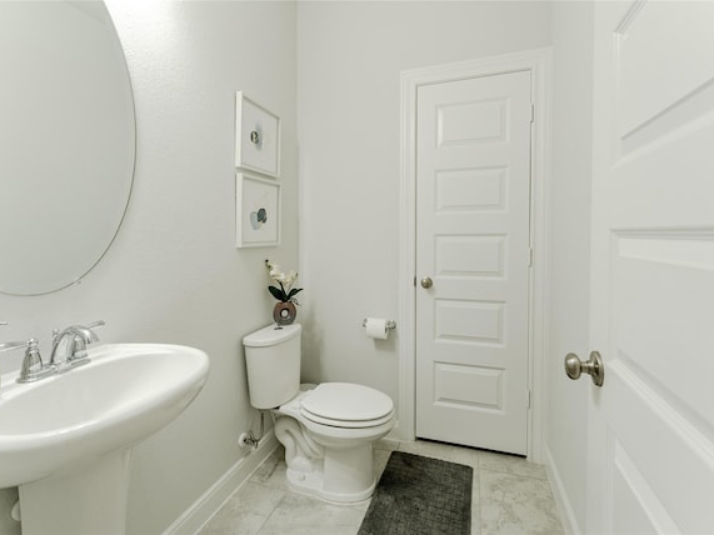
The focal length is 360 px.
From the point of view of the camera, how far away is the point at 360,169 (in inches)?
83.9

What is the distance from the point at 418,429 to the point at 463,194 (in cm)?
136

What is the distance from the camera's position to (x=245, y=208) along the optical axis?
5.67ft

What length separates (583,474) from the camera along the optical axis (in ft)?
4.10

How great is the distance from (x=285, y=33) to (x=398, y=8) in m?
0.65

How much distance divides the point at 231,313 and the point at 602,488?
4.74 ft

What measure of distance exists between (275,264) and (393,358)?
0.87 metres

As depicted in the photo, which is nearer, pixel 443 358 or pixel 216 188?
pixel 216 188

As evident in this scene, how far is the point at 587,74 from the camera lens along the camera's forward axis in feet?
4.11

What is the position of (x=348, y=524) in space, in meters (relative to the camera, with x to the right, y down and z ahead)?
(-0.03, 1.07, 1.51)

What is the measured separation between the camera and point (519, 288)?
1884 millimetres

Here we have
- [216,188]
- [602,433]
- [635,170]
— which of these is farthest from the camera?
[216,188]

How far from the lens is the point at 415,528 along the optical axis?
1.48 meters

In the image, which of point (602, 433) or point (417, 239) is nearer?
point (602, 433)

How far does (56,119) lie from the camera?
3.37ft

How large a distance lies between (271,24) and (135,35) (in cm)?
97

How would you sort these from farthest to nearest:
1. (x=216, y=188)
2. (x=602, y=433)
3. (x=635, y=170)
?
(x=216, y=188), (x=602, y=433), (x=635, y=170)

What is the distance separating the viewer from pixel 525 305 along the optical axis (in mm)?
1877

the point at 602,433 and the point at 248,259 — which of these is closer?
the point at 602,433

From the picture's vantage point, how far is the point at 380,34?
6.76 feet

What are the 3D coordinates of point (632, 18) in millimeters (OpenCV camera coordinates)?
(446, -404, 577)

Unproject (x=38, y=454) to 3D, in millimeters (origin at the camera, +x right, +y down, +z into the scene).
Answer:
(-527, 310, 613)

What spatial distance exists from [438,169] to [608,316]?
4.79 feet
